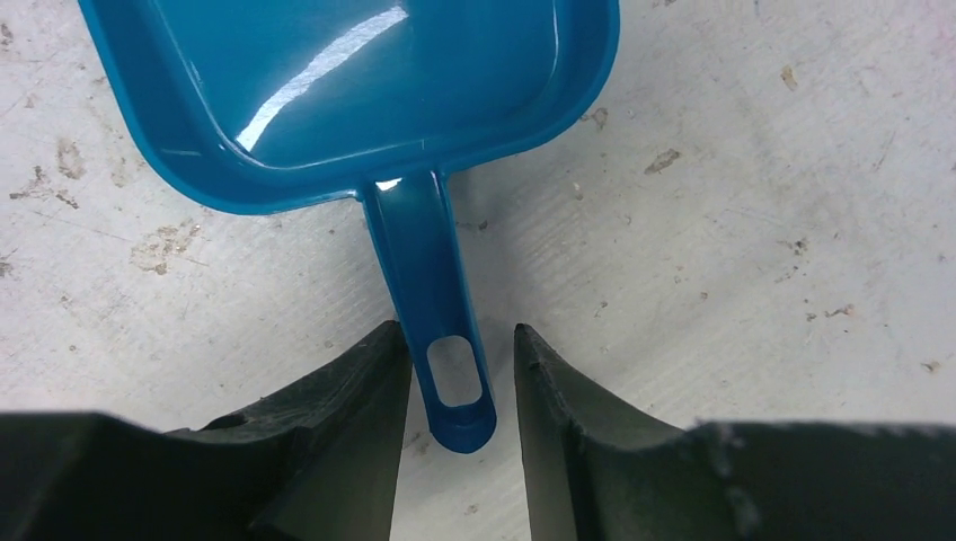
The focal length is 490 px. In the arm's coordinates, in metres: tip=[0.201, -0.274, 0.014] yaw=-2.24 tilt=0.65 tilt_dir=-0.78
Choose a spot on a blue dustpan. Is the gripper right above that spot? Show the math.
Blue dustpan: at (303, 102)
Spot straight below the gripper: (458, 332)
Error right in the picture ≈ -0.041 m
Error up in the picture ≈ 0.067 m
Picture right, in the arm's axes = (cos(yaw), sin(yaw)) = (cos(-2.24), sin(-2.24)) = (-0.620, -0.784)
Picture up, in the arm's axes = (-sin(yaw), cos(yaw)) = (0.784, -0.620)
Move = error right × picture right + error up × picture up = -0.041 × (-0.620, -0.784) + 0.067 × (0.784, -0.620) = (0.078, -0.009) m
Target = tip + move = (0.201, -0.274) + (0.078, -0.009) = (0.279, -0.283) m
Distance to move = √(0.078² + (-0.009)²) = 0.079 m
Lined up (within 0.02 m)? 0.079 ≥ 0.02, so no
